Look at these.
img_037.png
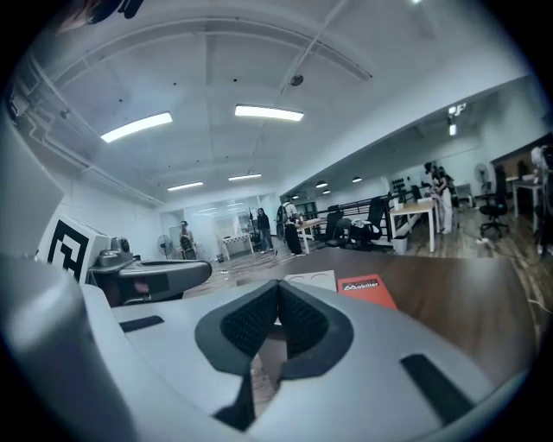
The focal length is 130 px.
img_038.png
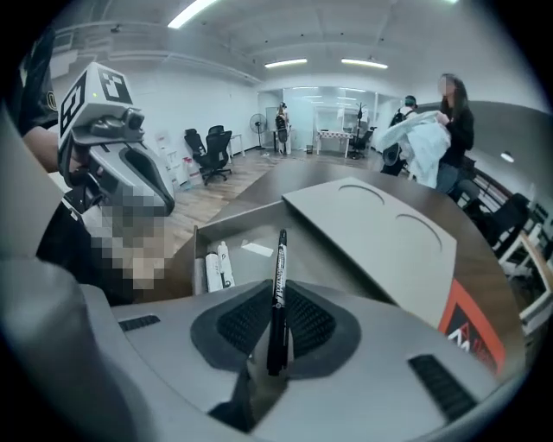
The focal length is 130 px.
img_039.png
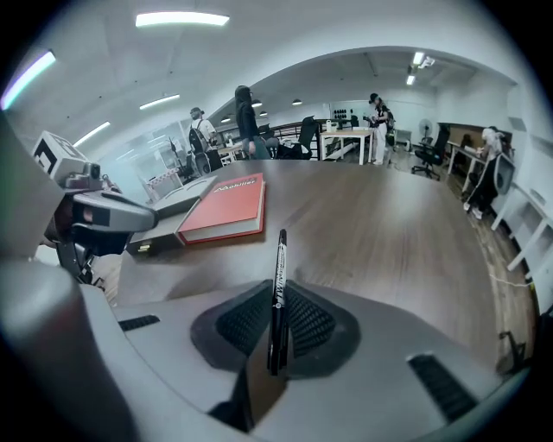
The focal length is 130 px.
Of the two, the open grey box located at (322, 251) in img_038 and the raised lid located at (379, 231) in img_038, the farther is the open grey box.
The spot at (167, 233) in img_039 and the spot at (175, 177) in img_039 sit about 16 ft from each other.
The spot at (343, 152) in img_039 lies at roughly 10 ft from the camera.
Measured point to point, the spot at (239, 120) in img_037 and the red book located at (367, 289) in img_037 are 12 ft apart.
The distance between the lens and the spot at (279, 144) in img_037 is 13 ft.
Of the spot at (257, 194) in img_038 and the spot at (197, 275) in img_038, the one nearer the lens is the spot at (197, 275) in img_038.
